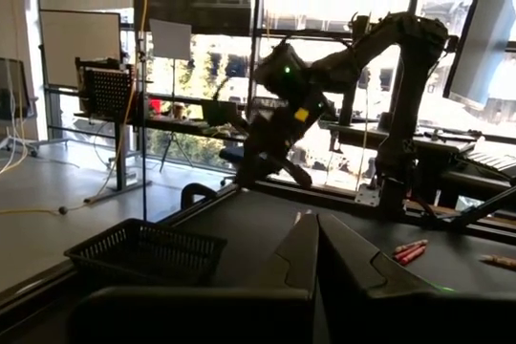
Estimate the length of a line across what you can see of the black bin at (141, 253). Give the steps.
Physical span ≈ 17.2 cm
Edges: (70, 248), (220, 255)
Apparent span = √((220 − 70)² + (255 − 248)²) = 150 px
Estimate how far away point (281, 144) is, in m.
0.48
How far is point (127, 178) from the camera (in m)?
3.05
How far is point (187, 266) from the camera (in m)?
0.42
